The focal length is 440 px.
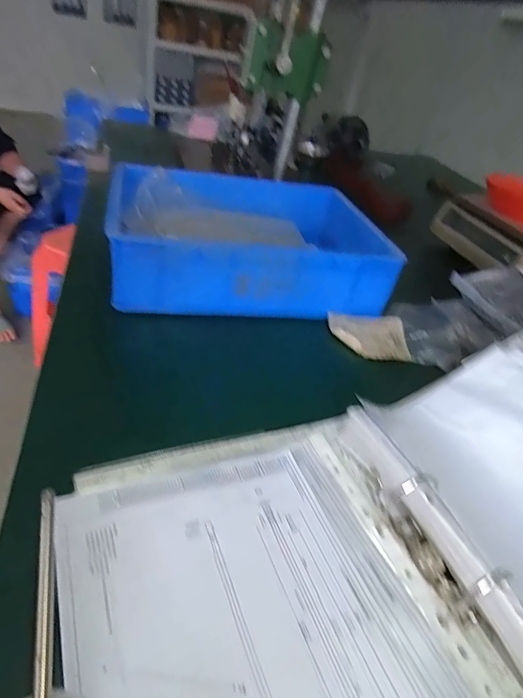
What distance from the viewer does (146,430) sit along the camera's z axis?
0.605 meters

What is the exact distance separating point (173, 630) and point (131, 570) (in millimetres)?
51

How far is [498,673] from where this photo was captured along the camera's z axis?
0.316 m

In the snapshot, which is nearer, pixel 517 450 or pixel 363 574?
pixel 363 574

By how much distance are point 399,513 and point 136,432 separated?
35.6 cm

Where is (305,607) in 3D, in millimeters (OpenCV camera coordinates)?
(32, 188, 323)

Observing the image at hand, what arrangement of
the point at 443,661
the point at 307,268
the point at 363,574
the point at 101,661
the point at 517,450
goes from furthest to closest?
the point at 307,268
the point at 517,450
the point at 363,574
the point at 443,661
the point at 101,661

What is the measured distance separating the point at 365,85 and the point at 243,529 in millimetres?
1369

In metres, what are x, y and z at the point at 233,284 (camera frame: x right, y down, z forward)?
(-0.038, -0.086, 0.598)

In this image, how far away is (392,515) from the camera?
0.402 meters

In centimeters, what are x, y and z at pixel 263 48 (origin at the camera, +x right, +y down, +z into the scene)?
(0.4, -58.8, 87.1)

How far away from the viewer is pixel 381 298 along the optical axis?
25.90 inches

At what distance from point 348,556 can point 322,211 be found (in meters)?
0.578

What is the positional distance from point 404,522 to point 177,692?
23.0 cm

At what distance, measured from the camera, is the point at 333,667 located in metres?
0.293

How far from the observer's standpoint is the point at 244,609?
1.036ft

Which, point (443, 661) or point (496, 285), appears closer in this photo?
point (443, 661)

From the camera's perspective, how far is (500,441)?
0.447 m

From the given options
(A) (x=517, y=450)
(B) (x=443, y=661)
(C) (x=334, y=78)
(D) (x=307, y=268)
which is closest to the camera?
(B) (x=443, y=661)

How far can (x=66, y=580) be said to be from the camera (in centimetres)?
29.4

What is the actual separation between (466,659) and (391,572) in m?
0.070

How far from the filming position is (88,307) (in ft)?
1.902

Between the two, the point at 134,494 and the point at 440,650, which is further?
the point at 134,494
